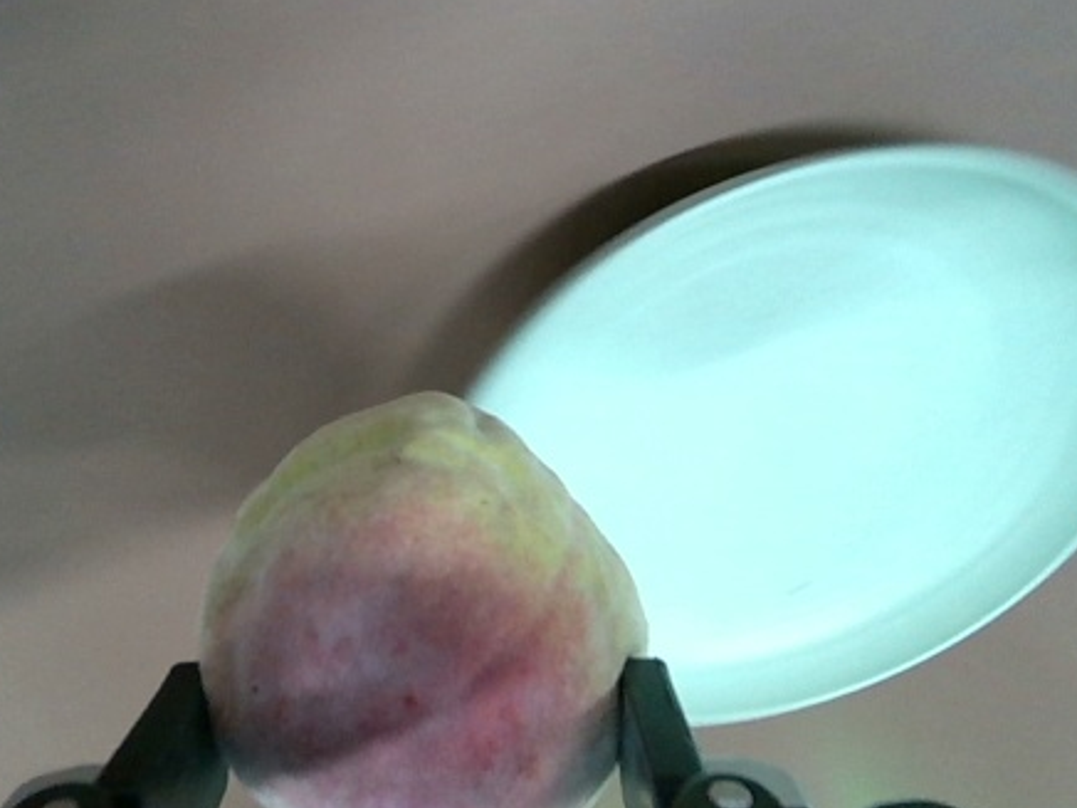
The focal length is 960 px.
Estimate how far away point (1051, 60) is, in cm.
24.2
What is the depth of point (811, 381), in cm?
28.8
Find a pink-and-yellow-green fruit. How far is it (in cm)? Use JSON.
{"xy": [423, 623], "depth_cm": 12.6}
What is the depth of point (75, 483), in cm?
27.6
